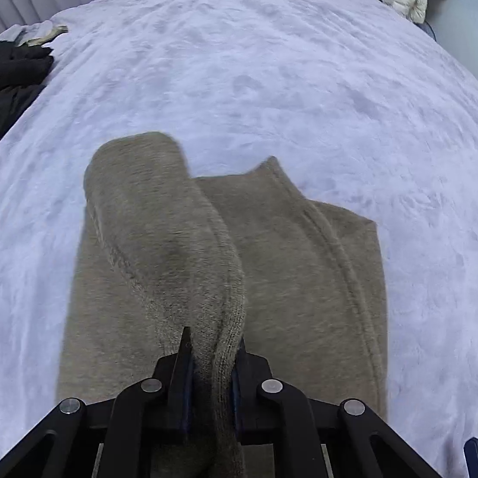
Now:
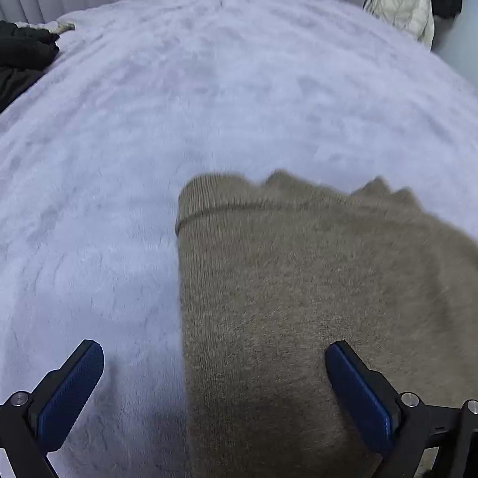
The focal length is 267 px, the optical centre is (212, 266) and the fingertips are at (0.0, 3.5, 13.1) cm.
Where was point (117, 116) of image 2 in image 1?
[97, 130]
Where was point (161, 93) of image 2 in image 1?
[128, 109]
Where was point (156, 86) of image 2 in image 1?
[126, 102]
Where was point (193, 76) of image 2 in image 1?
[152, 89]
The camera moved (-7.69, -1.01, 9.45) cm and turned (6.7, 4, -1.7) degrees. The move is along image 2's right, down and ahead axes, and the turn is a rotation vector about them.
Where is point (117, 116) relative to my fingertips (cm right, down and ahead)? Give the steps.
Same point in image 1: (97, 130)
Lens distortion: too large to triangulate
Estimated depth: about 20.3 cm
Right of the camera: about -8.6 cm
Down from the camera: about -13.6 cm
From the fingertips = (right, down, depth) - fingertips = (-8.6, -13.6, 20.3) - (0.0, 3.5, 13.1) = (-8.6, -17.1, 7.2) cm
Would closing now pinch that exact spot? no
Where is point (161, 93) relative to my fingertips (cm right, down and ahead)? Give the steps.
Same point in image 1: (128, 109)
Lens distortion: too large to triangulate
Estimated depth: about 21.5 cm
Right of the camera: about -4.9 cm
Down from the camera: about -16.6 cm
From the fingertips = (right, down, depth) - fingertips = (-4.9, -16.6, 21.5) - (0.0, 3.5, 13.1) = (-4.9, -20.1, 8.4) cm
Would closing now pinch that exact spot? no
